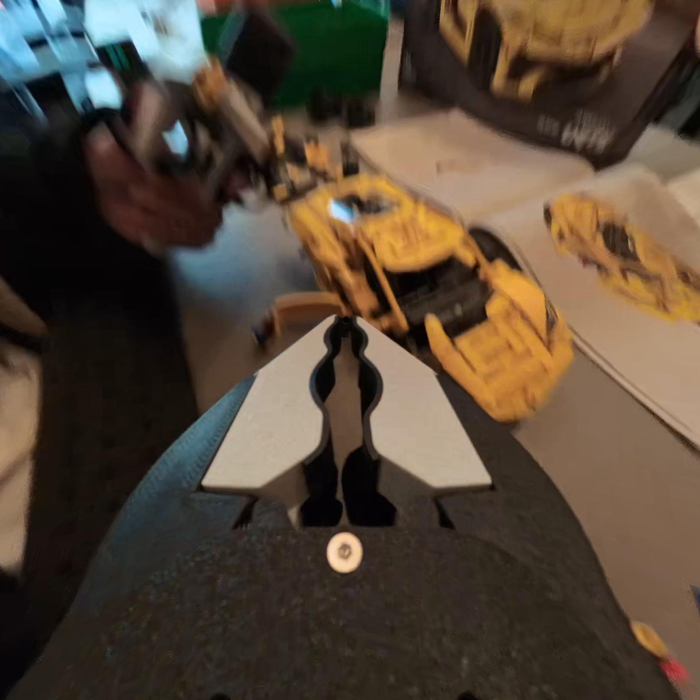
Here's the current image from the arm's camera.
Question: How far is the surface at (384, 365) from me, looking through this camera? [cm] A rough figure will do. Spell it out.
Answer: ten centimetres

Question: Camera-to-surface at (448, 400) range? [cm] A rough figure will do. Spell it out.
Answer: nine centimetres

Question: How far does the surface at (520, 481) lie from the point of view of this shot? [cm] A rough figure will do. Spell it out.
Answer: six centimetres

